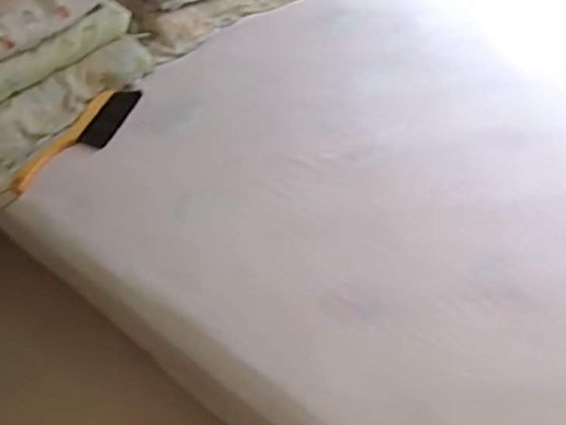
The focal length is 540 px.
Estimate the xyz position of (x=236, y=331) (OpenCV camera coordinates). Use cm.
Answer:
(-8.6, 23.5, 107.3)

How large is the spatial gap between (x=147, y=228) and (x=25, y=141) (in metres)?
0.360

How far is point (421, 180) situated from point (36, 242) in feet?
2.967

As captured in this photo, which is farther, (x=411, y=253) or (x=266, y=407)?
(x=411, y=253)

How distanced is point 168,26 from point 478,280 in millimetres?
1080

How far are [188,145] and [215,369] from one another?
548 mm

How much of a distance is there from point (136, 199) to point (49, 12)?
467 mm

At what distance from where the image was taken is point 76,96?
1.458 m

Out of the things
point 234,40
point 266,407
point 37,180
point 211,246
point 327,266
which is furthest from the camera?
point 234,40

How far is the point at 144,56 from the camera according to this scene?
1503 mm

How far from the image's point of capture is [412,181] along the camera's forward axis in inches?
48.08

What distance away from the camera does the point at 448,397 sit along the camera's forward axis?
869 millimetres

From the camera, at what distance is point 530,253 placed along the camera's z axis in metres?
1.077

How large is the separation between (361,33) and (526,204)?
70.6cm

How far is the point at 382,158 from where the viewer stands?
4.117 feet

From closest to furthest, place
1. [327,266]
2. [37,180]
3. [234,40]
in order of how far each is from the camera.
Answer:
[327,266] → [37,180] → [234,40]

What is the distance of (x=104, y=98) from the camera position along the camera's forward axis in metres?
1.447

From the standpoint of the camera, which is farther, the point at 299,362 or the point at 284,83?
the point at 284,83

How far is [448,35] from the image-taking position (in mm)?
1496

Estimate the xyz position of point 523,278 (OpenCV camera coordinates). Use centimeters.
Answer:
(48.9, 13.5, 103.6)

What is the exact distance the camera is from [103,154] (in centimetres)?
138.7

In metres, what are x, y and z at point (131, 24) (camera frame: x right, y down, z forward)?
(-0.397, -0.504, 1.540)

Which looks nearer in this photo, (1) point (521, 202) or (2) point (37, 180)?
(1) point (521, 202)
